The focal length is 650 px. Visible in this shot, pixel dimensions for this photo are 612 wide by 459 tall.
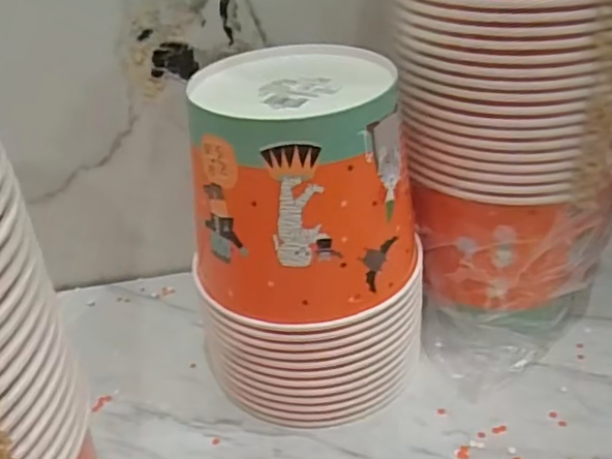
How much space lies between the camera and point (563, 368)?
48.0 cm

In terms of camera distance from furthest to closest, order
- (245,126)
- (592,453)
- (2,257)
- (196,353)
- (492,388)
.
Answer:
(196,353) > (492,388) > (592,453) > (245,126) > (2,257)

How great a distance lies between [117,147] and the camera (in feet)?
1.815

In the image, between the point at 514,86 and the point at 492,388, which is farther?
the point at 492,388

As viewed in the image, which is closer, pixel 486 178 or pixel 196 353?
pixel 486 178

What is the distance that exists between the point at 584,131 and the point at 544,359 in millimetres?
179

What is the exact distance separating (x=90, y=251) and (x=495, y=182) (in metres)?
0.377

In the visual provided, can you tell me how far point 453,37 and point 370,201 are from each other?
11.1 centimetres

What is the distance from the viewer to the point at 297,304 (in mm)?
405

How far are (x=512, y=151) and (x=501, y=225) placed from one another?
6.0 centimetres

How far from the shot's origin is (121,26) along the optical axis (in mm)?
505

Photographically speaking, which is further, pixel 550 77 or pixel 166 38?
pixel 166 38

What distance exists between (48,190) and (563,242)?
42.5 cm

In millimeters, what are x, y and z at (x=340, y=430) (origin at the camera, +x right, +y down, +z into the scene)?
(24, 139, 449)

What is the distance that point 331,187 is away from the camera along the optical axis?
372mm

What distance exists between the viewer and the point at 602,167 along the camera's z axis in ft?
1.384

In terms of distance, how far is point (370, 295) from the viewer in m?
0.412

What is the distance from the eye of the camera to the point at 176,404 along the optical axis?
480 mm

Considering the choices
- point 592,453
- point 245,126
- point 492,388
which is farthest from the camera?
point 492,388

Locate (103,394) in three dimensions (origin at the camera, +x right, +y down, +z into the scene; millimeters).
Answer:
(-154, 126, 496)

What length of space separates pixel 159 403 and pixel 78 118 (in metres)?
0.248

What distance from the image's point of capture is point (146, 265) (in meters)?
0.614

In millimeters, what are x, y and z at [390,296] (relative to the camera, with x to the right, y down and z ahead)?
(55, 43, 421)
